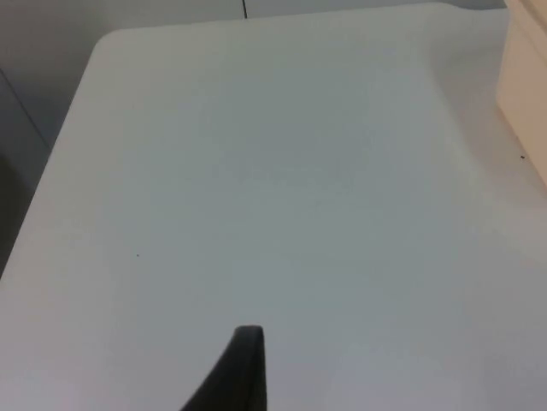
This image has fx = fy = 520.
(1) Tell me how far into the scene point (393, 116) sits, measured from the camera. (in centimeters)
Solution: about 57.9cm
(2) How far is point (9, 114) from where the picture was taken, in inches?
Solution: about 34.1in
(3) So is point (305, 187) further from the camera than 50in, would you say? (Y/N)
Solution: N
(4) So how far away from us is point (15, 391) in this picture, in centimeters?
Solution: about 40.4cm
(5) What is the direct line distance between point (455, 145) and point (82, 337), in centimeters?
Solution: about 39.7cm
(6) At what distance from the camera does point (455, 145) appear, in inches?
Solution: about 21.3in
